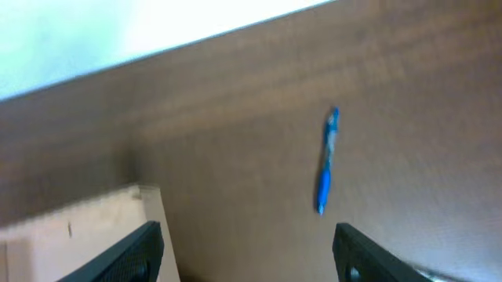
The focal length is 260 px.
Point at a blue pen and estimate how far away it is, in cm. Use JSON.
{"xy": [332, 122], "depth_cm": 34.8}
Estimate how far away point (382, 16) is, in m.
0.37
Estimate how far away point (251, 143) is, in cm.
36.3
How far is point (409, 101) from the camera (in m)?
0.34
